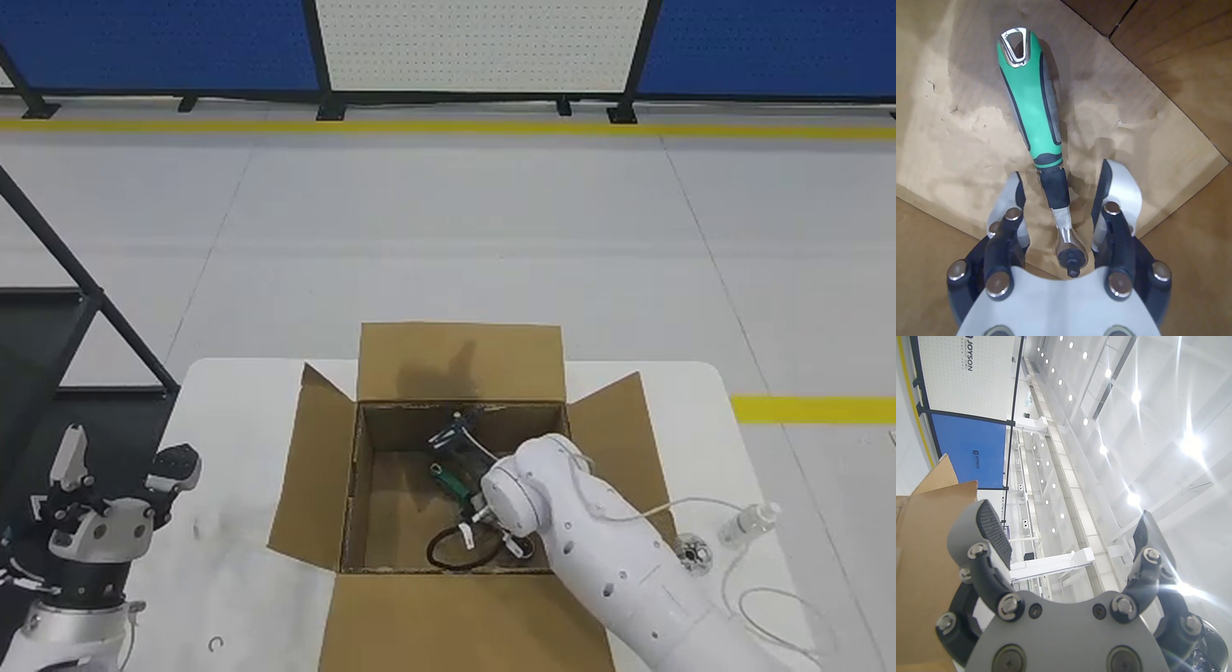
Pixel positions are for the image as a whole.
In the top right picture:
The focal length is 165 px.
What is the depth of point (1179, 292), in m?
0.121
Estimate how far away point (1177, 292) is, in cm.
12.2
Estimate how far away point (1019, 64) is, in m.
0.091
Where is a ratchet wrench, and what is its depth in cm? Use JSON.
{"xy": [1031, 102], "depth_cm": 10.0}
